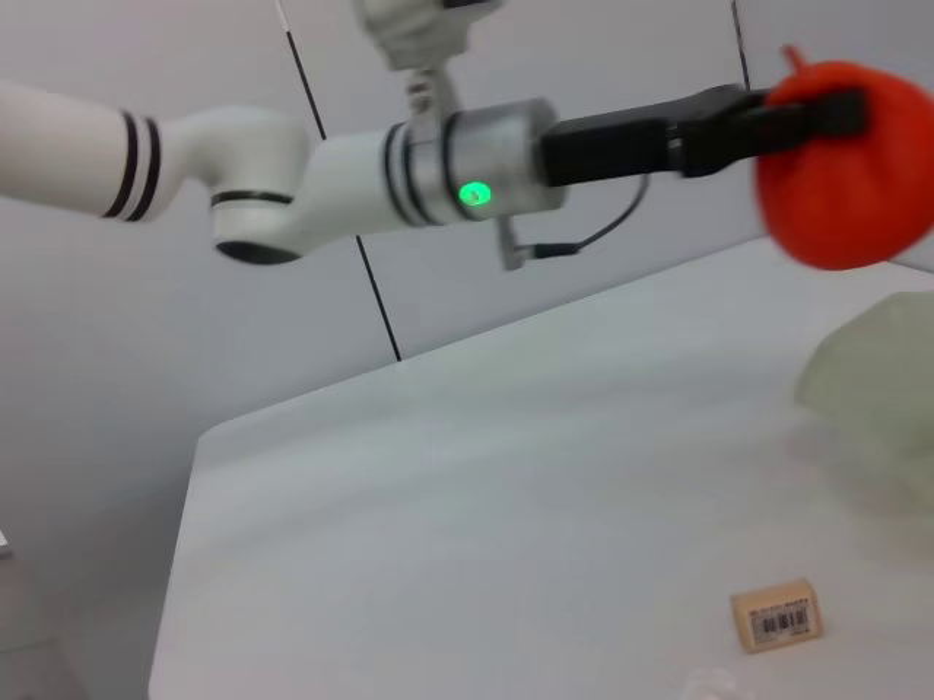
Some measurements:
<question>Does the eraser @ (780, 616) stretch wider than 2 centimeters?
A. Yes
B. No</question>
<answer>A.</answer>
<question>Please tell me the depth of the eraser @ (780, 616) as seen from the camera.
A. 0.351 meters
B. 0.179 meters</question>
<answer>A.</answer>
